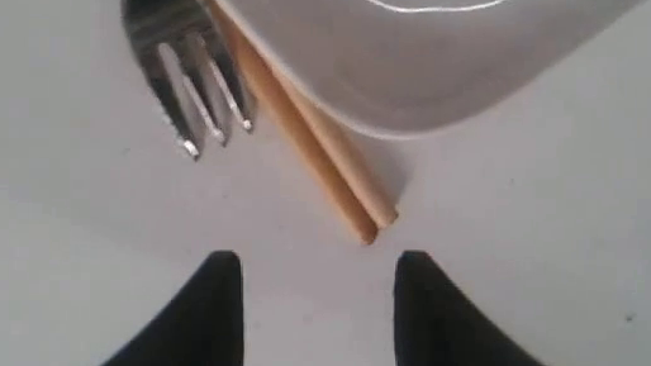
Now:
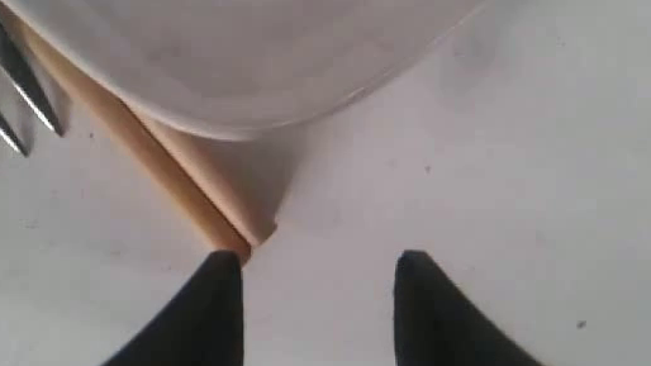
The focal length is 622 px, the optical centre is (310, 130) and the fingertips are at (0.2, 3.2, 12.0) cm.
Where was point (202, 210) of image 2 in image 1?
[345, 197]
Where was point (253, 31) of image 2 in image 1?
[398, 58]
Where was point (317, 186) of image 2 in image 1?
[430, 186]
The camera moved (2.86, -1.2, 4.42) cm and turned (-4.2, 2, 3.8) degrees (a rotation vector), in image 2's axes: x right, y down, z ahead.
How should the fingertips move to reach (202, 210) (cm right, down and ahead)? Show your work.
Same point in image 1: (345, 197)
Lens distortion: small
With the camera's turn undone = (345, 197) rotated by (4.2, -2, -3.8) degrees = (326, 149)
Shift in x = 326 - 202 = 124 px
Pixels from centre = 326 - 310 = 16 px
Depth = (focal length · move right - pixels from centre · move ahead) / shift = (622 · 2.86 - 16 · 4.42) / 124 = (1778.92 - 70.72) / 124 = 1708.2 / 124 = 13.8 cm
Right of the camera = (x - centre x) · depth / focal length = (202 - 310) · 13.8 / 622 = -2.4 cm
Down from the camera = (y - centre y) · depth / focal length = (210 - 130) · 13.8 / 622 = 1.8 cm
Offset = (right, down, depth) - fingertips = (-2.4, 1.8, 13.8) - (0.2, 3.2, 12.0) = (-2.6, -1.4, 1.8) cm
Between the fingers? no
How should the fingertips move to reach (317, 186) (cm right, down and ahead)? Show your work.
Same point in image 1: (430, 186)
Lens distortion: small
With the camera's turn undone = (430, 186) rotated by (4.2, -2, -3.8) degrees = (409, 133)
Shift in x = 409 - 317 = 92 px
Pixels from centre = 409 - 310 = 99 px
Depth = (focal length · move right - pixels from centre · move ahead) / shift = (622 · 2.86 - 99 · 4.42) / 92 = (1778.92 - 437.58) / 92 = 1341.34 / 92 = 14.6 cm
Right of the camera = (x - centre x) · depth / focal length = (317 - 310) · 14.6 / 622 = 0.2 cm
Down from the camera = (y - centre y) · depth / focal length = (186 - 130) · 14.6 / 622 = 1.3 cm
Offset = (right, down, depth) - fingertips = (0.2, 1.3, 14.6) - (0.2, 3.2, 12.0) = (0.0, -1.9, 2.6) cm
Between the fingers? no
